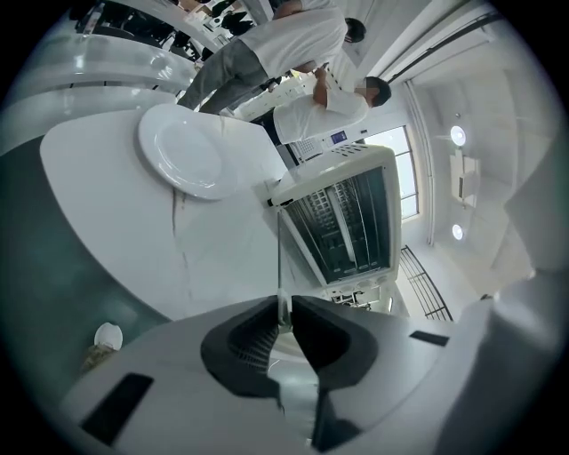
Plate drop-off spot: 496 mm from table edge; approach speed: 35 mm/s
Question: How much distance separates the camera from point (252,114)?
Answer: 318.0 cm

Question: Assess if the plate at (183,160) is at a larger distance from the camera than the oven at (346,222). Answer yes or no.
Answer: No

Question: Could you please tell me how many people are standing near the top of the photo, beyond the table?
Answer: There are two people standing there.

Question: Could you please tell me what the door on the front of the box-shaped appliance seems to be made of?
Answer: The door seems to be made mostly of glass.

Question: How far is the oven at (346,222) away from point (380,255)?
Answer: 16.6 cm

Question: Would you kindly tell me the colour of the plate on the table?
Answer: The plate is white.

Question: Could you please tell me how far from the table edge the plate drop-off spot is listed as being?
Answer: 496 mm

